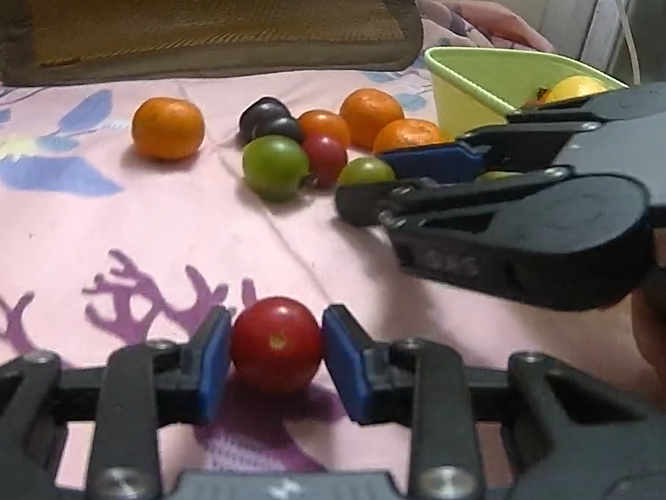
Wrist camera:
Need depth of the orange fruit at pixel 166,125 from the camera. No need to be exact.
about 252 mm
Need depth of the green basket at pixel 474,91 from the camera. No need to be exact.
about 263 mm
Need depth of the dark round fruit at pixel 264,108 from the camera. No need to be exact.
about 278 mm
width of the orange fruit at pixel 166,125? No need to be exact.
about 35 mm
